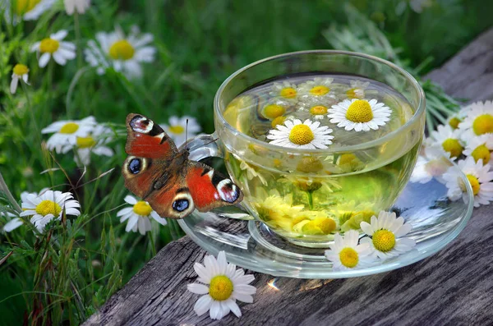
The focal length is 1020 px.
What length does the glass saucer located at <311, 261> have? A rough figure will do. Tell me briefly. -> Approximately 122 mm.
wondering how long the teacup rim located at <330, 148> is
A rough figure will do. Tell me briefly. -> About 85 mm, I think.
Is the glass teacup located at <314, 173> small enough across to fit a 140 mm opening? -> yes
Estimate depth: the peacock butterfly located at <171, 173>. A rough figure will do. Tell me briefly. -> Its depth is about 438 mm.
